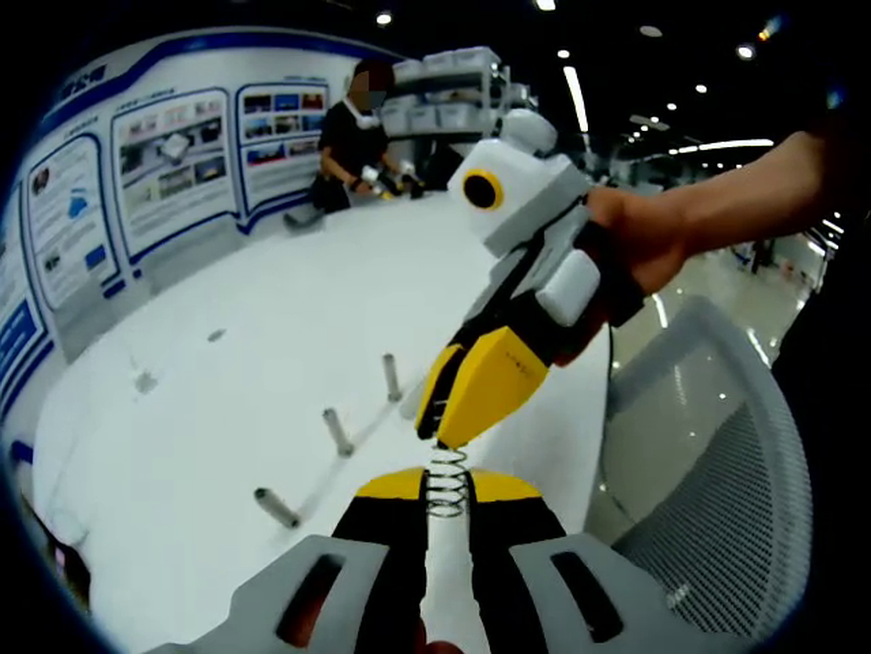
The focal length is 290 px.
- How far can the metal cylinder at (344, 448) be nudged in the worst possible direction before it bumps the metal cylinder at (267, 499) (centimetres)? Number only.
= 7
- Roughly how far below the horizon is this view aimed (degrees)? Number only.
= 34
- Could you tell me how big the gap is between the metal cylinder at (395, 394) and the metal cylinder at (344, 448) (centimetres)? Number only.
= 7
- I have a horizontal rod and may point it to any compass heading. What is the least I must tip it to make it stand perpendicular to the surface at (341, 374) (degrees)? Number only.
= 90
